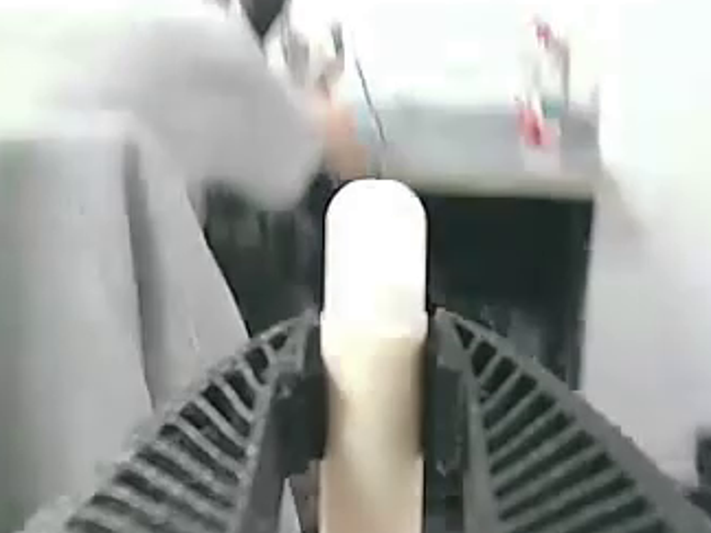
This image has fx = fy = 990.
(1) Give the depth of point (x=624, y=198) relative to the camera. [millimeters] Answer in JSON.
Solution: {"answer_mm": 1700}
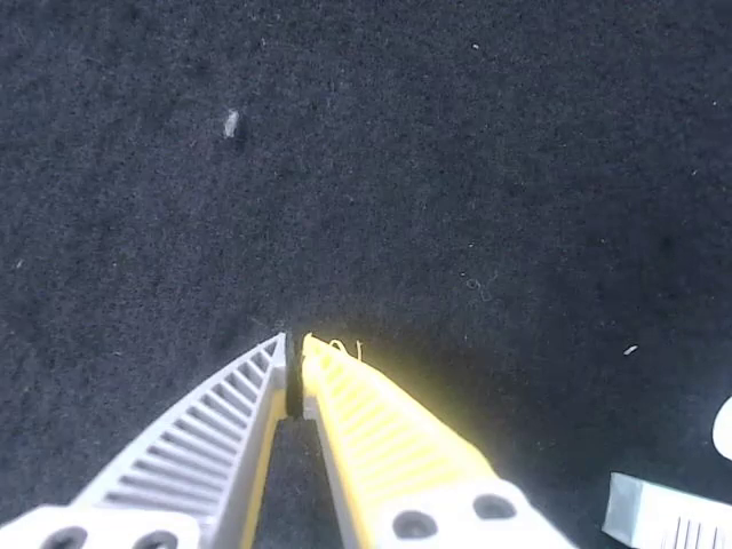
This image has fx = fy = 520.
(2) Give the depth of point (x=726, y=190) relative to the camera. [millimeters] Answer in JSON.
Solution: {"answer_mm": 174}
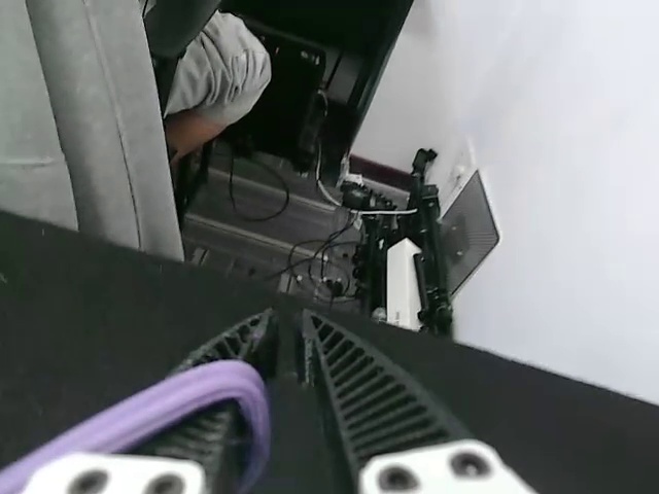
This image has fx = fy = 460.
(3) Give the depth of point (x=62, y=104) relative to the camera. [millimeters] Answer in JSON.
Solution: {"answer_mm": 437}
